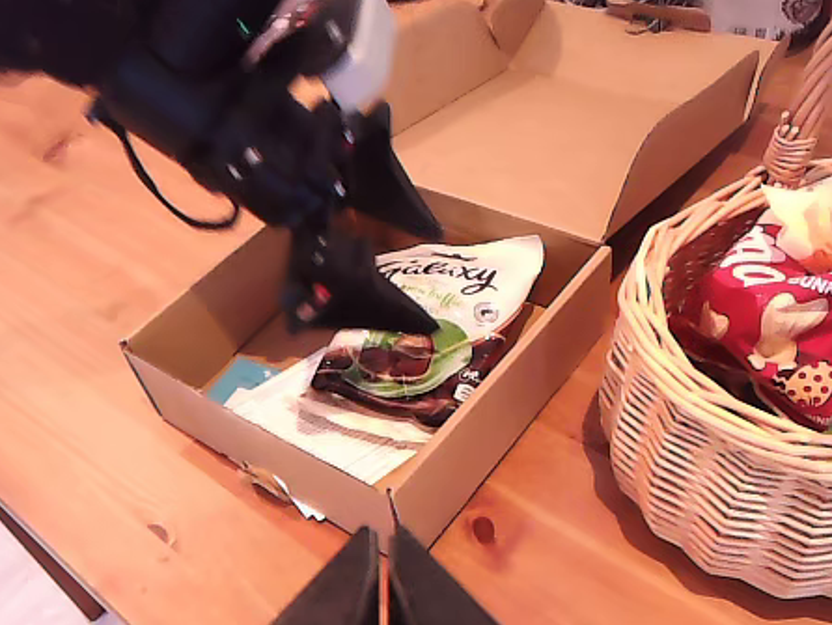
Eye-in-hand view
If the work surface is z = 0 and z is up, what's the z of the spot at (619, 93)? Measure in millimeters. It's 34 mm up.
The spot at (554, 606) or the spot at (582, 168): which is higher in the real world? It's the spot at (582, 168).
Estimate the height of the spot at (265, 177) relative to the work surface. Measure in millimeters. Its height is 154 mm.
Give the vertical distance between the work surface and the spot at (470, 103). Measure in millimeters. It's 42 mm up.
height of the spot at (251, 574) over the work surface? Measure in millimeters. It's 0 mm up.
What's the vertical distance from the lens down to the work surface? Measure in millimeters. The camera is at 377 mm.
